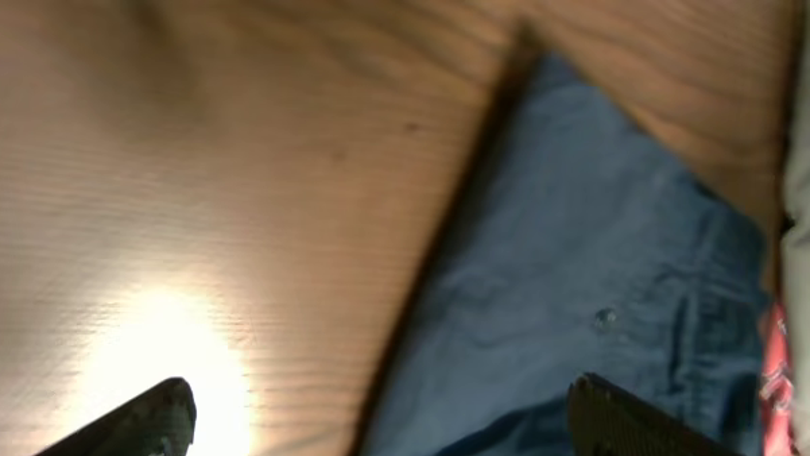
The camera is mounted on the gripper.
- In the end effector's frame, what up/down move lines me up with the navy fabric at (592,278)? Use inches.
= 2.7 down
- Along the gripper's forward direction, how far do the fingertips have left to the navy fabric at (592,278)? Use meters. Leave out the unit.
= 0.166
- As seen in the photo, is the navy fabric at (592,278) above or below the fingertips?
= above
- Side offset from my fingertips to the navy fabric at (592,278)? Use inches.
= 5.2 to the right
